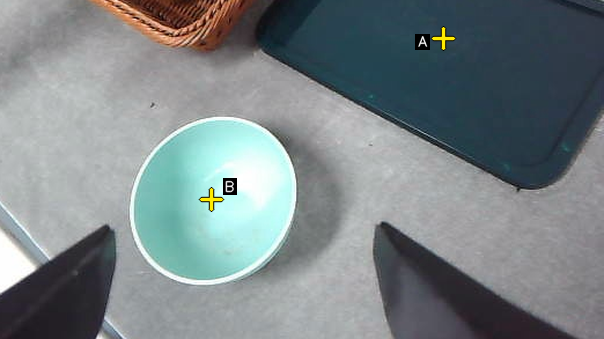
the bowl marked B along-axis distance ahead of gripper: 10 inches
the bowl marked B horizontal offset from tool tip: left: 1 inch
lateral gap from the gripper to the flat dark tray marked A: right: 6 inches
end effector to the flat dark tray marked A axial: 12 inches
